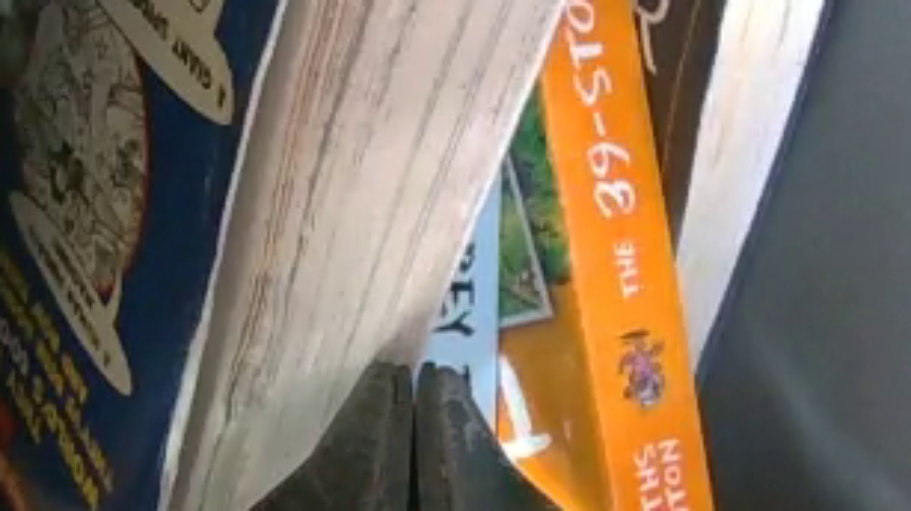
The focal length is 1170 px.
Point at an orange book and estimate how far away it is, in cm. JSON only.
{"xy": [597, 411], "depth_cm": 16.1}
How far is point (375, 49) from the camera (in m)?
0.119
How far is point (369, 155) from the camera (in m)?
0.125
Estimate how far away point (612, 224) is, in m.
0.161
